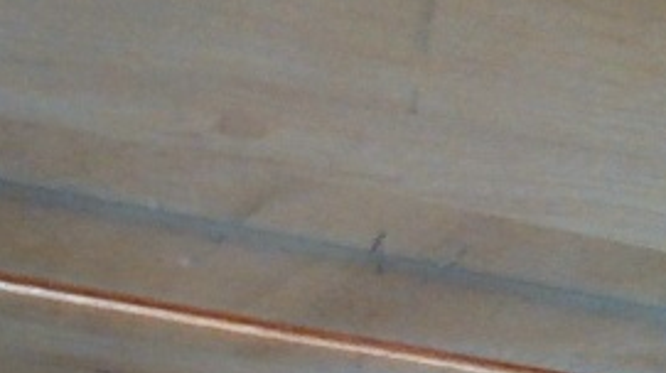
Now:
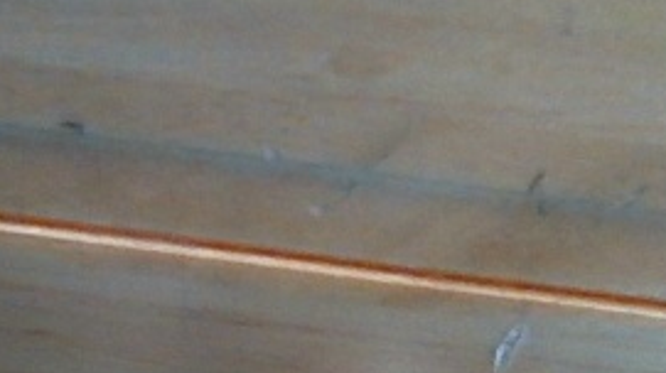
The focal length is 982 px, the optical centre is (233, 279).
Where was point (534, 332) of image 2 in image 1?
moved
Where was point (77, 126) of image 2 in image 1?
moved
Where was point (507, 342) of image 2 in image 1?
moved
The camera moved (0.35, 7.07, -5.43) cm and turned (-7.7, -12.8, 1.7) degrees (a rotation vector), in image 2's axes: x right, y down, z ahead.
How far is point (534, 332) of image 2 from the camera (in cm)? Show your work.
Match in image 1: it moved, so can't triangulate
Depth ≈ 7.9 cm
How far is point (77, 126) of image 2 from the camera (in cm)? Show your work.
Match in image 1: it moved, so can't triangulate
Depth ≈ 6.4 cm
